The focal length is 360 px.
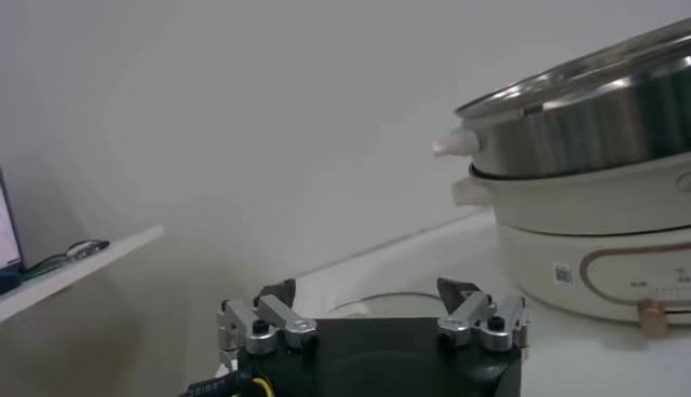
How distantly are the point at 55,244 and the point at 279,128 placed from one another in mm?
546

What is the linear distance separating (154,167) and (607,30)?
87.5cm

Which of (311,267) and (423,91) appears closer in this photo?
(423,91)

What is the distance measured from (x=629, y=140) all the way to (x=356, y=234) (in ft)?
1.70

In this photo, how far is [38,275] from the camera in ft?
1.72

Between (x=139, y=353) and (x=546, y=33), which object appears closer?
(x=546, y=33)

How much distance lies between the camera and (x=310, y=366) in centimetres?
14.1

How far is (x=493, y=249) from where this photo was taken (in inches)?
20.93

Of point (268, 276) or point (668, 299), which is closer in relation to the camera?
point (668, 299)

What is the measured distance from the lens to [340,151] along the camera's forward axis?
0.68m

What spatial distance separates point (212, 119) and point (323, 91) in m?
0.22

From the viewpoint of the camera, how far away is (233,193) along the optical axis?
0.71 m

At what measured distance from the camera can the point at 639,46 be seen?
419mm

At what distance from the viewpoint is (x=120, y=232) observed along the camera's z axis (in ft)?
2.41

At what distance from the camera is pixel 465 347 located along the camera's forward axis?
14.7 cm

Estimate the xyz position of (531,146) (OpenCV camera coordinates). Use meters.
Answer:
(0.153, -0.046, 0.294)

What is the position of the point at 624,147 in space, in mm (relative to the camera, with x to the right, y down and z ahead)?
(195, -39, 248)
